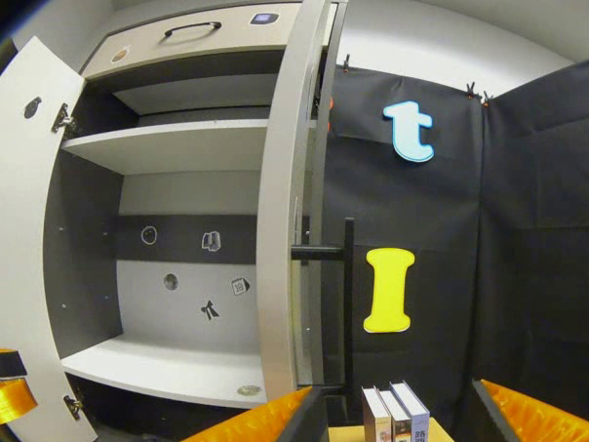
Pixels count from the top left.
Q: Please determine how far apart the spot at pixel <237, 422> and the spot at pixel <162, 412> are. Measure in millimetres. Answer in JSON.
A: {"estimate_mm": 717}
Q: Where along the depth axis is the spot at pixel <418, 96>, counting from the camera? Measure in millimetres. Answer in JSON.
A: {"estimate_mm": 1065}
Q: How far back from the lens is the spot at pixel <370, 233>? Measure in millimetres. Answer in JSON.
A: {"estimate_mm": 996}
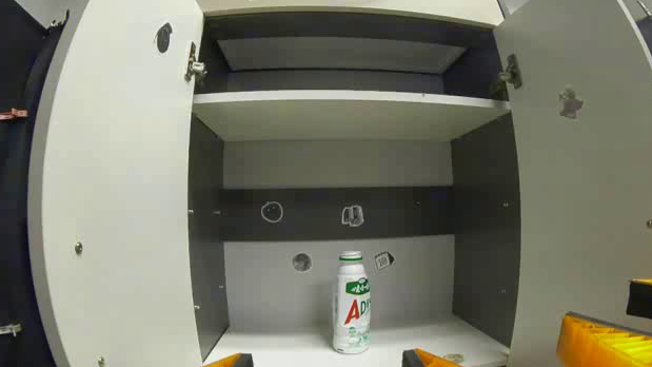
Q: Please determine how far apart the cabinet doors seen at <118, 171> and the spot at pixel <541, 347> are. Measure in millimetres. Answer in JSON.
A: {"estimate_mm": 553}
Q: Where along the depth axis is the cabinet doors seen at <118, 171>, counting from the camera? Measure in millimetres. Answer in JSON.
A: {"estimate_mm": 248}
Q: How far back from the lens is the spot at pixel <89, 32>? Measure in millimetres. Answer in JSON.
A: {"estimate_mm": 182}
